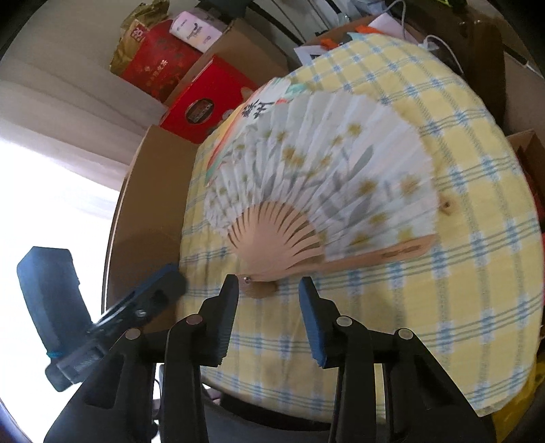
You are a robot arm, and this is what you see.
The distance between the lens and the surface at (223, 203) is 241 mm.
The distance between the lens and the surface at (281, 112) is 209 mm.
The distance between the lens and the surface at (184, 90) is 495 mm.
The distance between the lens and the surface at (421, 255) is 102 mm.
